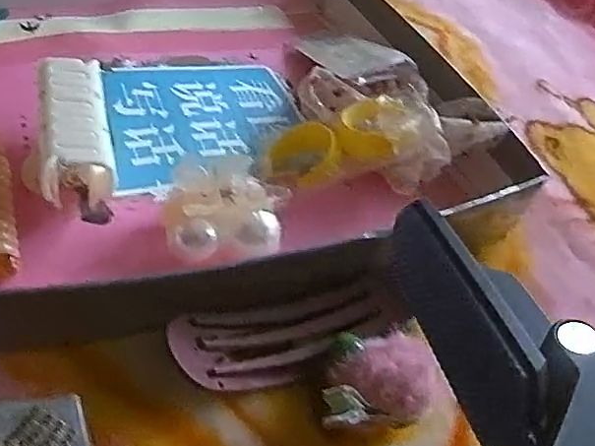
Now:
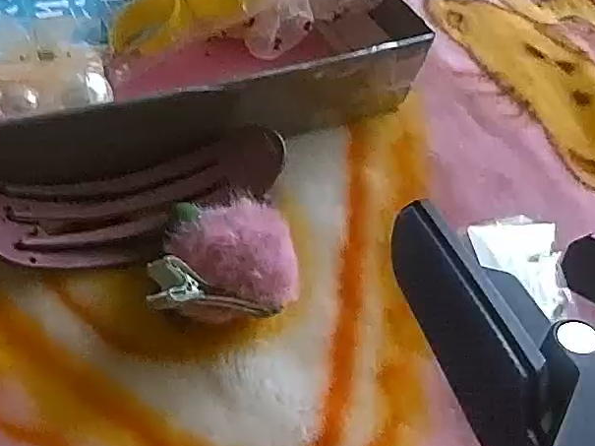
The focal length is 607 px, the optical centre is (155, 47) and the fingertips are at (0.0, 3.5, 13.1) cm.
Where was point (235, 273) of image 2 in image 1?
[393, 398]
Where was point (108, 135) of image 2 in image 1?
[281, 273]
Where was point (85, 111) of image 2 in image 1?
[269, 256]
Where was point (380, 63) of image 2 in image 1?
[503, 204]
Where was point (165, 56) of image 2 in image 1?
[319, 189]
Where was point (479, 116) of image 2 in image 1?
[572, 243]
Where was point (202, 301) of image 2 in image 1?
[365, 421]
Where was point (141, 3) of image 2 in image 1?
[294, 134]
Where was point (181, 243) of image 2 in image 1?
[350, 372]
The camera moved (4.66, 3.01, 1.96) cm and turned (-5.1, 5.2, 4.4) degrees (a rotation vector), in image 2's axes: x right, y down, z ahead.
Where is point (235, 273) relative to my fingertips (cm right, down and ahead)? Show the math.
Same point in image 1: (393, 398)
Lens distortion: too large to triangulate
Depth by eye ≈ 15.5 cm
Right of the camera ≈ 2.2 cm
Down from the camera ≈ 6.1 cm
Offset = (right, down, depth) − fingertips = (2.2, 6.1, 15.5) − (0.0, 3.5, 13.1) = (2.2, 2.6, 2.4) cm
Between the fingers? no
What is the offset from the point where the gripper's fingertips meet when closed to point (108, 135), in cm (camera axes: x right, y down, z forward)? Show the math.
Same point in image 1: (281, 273)
Lens distortion: too large to triangulate
Depth by eye ≈ 18.4 cm
Right of the camera = (x − centre x) × depth ÷ focal length = (108 − 155) × 18.4 ÷ 607 = -1.4 cm
Down from the camera = (y − centre y) × depth ÷ focal length = (135 − 47) × 18.4 ÷ 607 = 2.7 cm
Offset = (right, down, depth) − fingertips = (-1.4, 2.7, 18.4) − (0.0, 3.5, 13.1) = (-1.4, -0.8, 5.3) cm
Between the fingers? no
